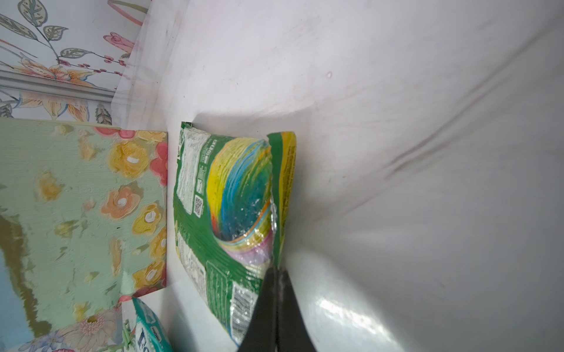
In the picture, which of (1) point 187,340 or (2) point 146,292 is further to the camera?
(2) point 146,292

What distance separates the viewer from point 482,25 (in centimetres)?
6.0

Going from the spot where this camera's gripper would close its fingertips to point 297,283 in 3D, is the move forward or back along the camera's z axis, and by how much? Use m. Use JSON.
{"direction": "forward", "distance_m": 0.021}

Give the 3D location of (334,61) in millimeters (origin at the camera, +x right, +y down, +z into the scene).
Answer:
(28, -47, 93)

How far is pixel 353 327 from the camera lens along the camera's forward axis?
0.302ft

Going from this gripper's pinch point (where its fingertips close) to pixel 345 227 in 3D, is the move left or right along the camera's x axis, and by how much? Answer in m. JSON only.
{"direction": "right", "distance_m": 0.034}

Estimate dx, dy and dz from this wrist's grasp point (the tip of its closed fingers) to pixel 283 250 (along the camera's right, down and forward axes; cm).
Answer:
(0.6, -0.2, 2.8)

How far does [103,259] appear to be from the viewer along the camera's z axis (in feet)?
0.703

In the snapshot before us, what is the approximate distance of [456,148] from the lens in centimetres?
6.5

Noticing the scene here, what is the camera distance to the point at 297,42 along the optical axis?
4.23 inches

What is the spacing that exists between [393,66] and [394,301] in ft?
0.288

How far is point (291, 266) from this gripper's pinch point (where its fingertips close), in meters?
0.026

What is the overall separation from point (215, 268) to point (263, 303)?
0.176 ft

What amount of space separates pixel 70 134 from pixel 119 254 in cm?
13.0

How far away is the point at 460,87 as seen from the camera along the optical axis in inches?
2.51

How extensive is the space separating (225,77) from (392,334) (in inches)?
6.94

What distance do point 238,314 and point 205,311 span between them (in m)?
0.128

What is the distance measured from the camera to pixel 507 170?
57 millimetres

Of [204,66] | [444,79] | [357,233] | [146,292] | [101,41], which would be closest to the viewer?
[444,79]

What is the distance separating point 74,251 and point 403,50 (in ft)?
0.988

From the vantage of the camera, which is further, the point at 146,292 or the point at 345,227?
the point at 146,292

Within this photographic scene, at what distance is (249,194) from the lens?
0.092m

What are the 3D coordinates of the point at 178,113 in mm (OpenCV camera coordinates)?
(-114, -58, 233)

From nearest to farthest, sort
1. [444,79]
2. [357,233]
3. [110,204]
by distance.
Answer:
[444,79] → [357,233] → [110,204]

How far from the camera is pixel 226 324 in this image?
10.7 centimetres

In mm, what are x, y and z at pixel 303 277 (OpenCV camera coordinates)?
(16, 58, 111)
